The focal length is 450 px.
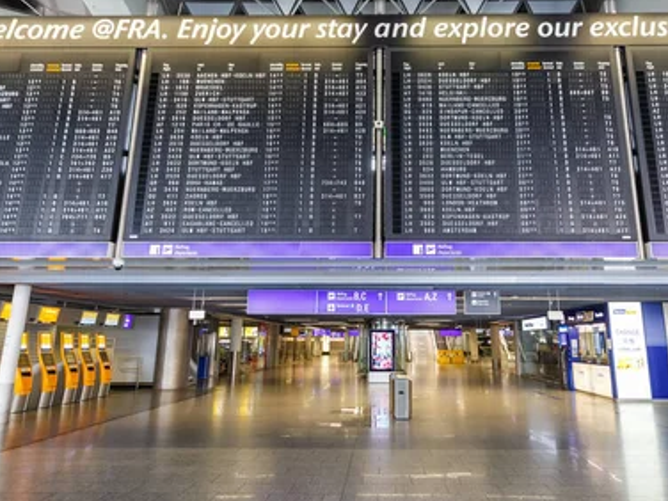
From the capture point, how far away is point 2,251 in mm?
5412

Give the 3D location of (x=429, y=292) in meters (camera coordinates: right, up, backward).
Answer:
(1.49, -0.64, -6.88)

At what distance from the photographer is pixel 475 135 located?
17.2ft

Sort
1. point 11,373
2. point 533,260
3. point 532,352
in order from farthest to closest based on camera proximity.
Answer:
point 532,352 > point 11,373 > point 533,260

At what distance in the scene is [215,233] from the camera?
17.3 feet

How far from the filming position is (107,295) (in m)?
12.0

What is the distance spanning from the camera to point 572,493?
15.1ft

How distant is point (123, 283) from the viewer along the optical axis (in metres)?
9.08

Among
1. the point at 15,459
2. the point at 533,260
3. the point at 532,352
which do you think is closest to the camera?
the point at 533,260

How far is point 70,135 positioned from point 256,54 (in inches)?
95.3

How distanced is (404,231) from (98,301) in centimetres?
1170

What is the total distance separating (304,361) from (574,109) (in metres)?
34.2

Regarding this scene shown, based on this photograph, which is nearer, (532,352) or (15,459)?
(15,459)

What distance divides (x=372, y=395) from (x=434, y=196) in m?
10.5

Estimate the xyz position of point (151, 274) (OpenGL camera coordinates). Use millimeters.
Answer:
(-3332, -430, -8829)

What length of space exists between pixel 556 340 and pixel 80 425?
15.3 m

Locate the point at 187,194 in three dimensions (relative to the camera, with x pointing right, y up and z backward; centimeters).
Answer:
(-166, 66, -541)

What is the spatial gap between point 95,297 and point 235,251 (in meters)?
9.33

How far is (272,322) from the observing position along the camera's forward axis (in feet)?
81.5

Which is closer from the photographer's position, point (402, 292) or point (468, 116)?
point (468, 116)

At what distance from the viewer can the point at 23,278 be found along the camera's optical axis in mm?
9176

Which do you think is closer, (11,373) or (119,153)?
(119,153)

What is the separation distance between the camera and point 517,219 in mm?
4940
